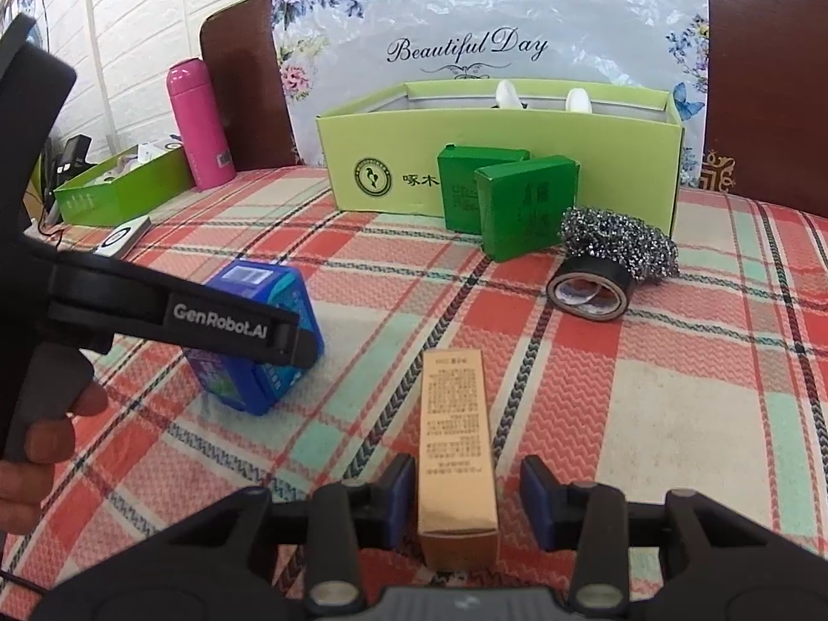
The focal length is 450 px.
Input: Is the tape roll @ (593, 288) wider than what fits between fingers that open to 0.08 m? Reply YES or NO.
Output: NO.
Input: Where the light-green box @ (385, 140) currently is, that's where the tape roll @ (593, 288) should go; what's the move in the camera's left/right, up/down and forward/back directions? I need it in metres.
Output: Left: 0.133 m; up: 0.127 m; forward: 0.070 m.
